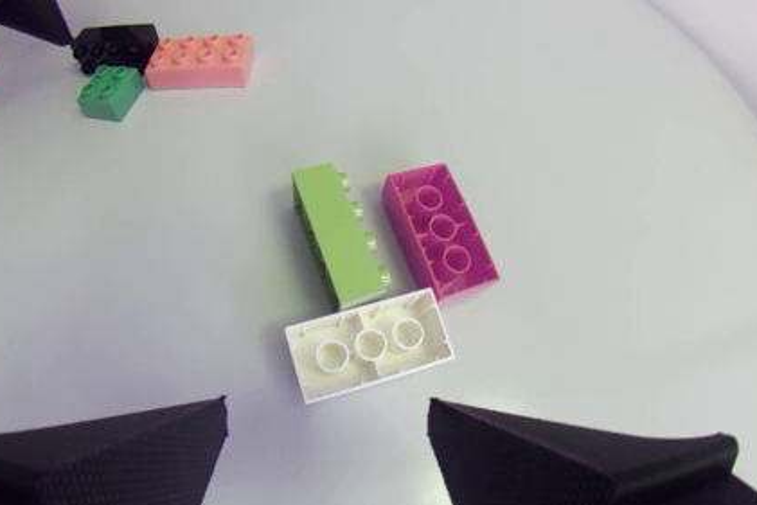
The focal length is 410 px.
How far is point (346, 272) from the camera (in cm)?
15.9
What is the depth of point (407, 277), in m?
0.19
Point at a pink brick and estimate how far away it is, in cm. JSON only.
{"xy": [195, 62], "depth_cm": 20.3}
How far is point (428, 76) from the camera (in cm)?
23.0
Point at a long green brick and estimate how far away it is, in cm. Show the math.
Position in the image: (342, 243)
Edge pixels: (312, 244), (361, 225)
Size in pixels = √((361 − 312)² + (244 − 225)²) = 53 px
True size ≈ 2.1 cm
Depth = focal length × true size ÷ size in pixels = 410 × 2.1 ÷ 53 = 16.2 cm
